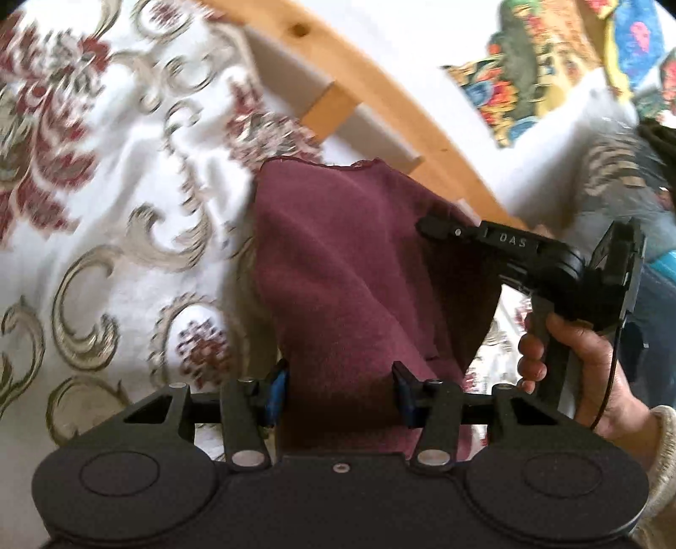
Q: How far into the scene is pixel column 182, row 393, counting from the camera in cm?
A: 8.7 centimeters
Q: How far into the scene is pixel column 214, row 409, counting from the camera in cm?
A: 9.2 centimeters
Q: How far into the scene is pixel column 398, row 98, counting from the camera in cm?
A: 36.9 centimeters
